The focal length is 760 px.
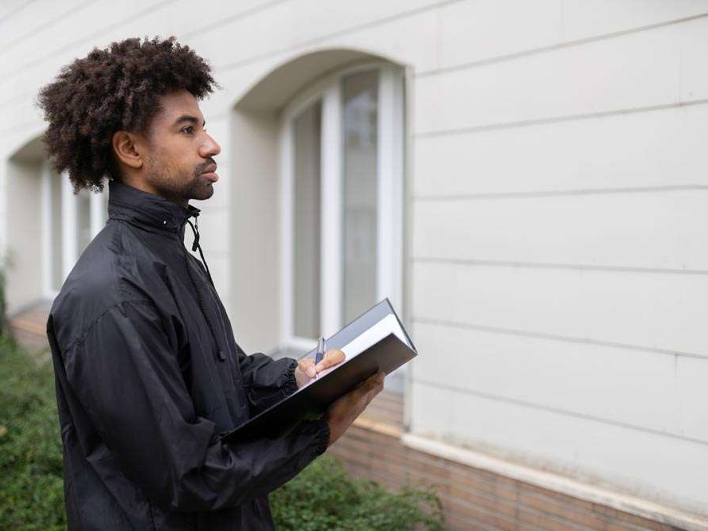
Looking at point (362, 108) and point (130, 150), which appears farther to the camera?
point (362, 108)

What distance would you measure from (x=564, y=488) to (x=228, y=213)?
3.09m

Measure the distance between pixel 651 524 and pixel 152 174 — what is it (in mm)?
2462

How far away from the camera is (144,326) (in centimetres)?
174

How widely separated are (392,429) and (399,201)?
1453 millimetres

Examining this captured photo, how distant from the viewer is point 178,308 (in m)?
1.91

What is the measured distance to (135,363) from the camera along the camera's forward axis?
1699 millimetres

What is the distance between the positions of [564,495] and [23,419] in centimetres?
387

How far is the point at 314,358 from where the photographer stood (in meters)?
2.23

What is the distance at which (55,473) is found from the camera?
15.3 feet

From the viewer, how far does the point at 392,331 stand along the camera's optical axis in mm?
1729

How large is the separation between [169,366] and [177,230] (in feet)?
1.54

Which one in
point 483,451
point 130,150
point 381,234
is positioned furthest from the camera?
point 381,234

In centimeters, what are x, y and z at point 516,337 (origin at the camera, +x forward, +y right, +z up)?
(373, 79, -35)

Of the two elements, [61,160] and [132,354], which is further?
[61,160]

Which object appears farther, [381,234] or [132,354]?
[381,234]

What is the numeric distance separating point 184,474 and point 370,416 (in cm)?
299

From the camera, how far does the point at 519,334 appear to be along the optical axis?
12.2 feet

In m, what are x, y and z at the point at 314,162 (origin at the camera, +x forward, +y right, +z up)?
(5.57, -0.29, 0.75)

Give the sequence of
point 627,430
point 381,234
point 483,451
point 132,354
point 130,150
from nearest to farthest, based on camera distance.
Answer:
point 132,354, point 130,150, point 627,430, point 483,451, point 381,234

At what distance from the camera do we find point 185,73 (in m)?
2.14

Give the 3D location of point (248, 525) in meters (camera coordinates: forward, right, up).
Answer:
(2.02, -0.28, -0.69)

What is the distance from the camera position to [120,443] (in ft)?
5.68
